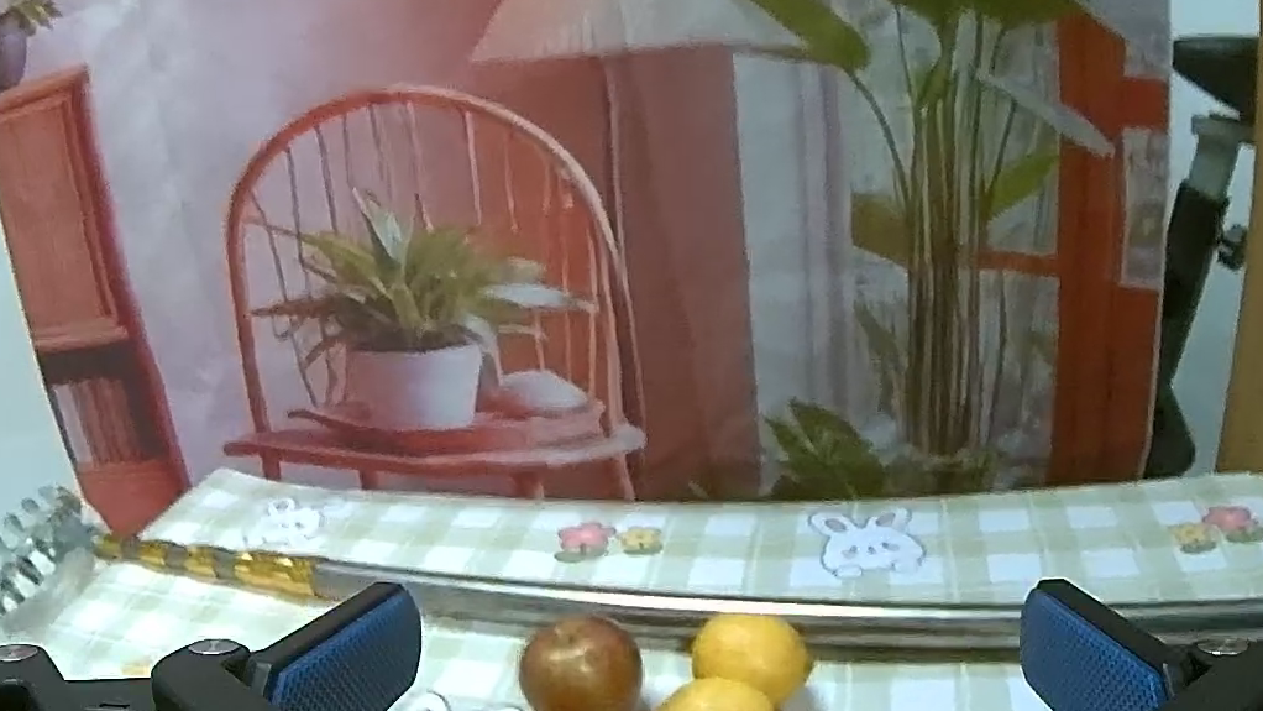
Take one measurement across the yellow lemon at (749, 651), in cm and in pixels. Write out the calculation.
Actual size ≈ 6.1 cm
Edge pixels: (698, 633), (809, 673)
Apparent size = √((809 - 698)² + (673 - 633)²) = 118 px
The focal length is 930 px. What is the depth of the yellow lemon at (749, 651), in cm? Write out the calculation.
Depth = focal length · actual size / apparent size = 930 · 6.1 / 118 = 48.1 cm
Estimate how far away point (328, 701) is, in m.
0.102
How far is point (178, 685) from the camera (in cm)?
7.7
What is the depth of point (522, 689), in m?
0.463
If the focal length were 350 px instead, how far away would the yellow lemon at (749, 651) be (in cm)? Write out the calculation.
Depth = focal length · actual size / apparent size = 350 · 6.1 / 118 = 18.1 cm
